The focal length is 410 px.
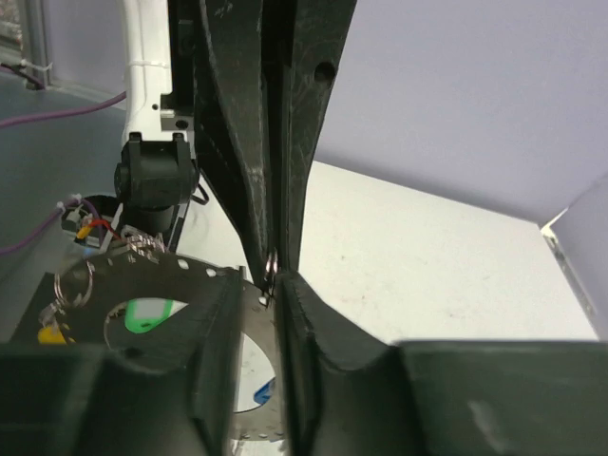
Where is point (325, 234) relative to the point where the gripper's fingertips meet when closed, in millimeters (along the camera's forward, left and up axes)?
(509, -49, 8)

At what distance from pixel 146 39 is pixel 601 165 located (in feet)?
2.726

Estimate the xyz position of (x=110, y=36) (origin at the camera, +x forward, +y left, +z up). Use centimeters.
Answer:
(62.3, 30.6, 30.4)

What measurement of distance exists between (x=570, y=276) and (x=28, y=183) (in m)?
0.946

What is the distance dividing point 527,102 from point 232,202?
715 millimetres

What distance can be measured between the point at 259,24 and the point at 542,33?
0.667 metres

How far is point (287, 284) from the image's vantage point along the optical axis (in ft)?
0.431

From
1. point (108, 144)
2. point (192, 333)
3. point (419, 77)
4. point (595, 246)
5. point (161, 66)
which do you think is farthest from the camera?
point (595, 246)

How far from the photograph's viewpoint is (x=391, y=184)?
821mm

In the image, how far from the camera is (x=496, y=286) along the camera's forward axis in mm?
721

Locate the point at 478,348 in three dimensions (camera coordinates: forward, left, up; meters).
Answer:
(0.038, -0.016, -0.011)

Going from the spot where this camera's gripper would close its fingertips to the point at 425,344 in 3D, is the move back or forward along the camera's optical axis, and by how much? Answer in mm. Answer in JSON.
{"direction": "back", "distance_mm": 104}

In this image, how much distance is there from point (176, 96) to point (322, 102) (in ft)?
0.248

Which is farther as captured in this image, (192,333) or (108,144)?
(108,144)

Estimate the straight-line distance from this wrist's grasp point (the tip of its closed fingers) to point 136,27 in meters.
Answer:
0.387

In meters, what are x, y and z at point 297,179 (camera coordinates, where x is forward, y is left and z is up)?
(0.149, 0.002, 0.018)

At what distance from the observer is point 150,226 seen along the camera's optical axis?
0.498 meters

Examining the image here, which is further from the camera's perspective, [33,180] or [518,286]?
[518,286]

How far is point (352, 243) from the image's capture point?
0.664 metres

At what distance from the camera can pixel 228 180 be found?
171mm

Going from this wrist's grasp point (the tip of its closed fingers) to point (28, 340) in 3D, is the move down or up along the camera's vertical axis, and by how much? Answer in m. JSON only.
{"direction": "down", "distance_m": 0.096}

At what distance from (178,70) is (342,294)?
0.455 m

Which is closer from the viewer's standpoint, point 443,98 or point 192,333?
point 192,333

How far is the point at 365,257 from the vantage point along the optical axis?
2.147ft

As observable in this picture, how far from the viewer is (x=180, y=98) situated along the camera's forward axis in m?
0.184

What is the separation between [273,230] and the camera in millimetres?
151

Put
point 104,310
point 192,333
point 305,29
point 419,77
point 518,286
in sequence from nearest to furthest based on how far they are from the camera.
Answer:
point 192,333 < point 305,29 < point 104,310 < point 419,77 < point 518,286
